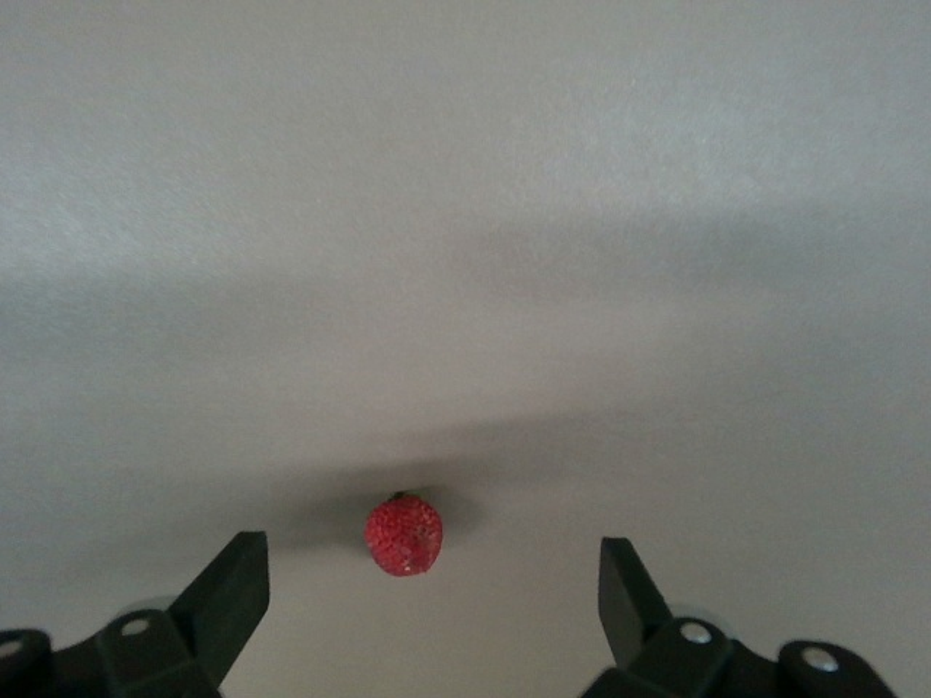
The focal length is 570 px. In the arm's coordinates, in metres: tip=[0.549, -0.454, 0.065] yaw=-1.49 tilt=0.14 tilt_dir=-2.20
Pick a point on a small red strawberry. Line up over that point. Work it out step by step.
Small red strawberry: pixel (402, 527)
Spot straight below the gripper: (427, 475)
Error right in the image ≈ -0.011 m
Error up in the image ≈ -0.010 m
Image right, in the arm's axes = (cos(yaw), sin(yaw)) = (cos(-1.49), sin(-1.49)) = (0.081, -0.997)
Image up, in the arm's axes = (-sin(yaw), cos(yaw)) = (0.997, 0.081)
Move = error right × image right + error up × image up = -0.011 × (0.081, -0.997) + (-0.010) × (0.997, 0.081) = (-0.011, 0.010) m
New position = tip + move = (0.549, -0.454) + (-0.011, 0.010) = (0.538, -0.444) m
Length of the move = √((-0.011)² + 0.010²) = 0.015 m
Already lined up (within 0.02 m)? 0.015 < 0.02, so yes
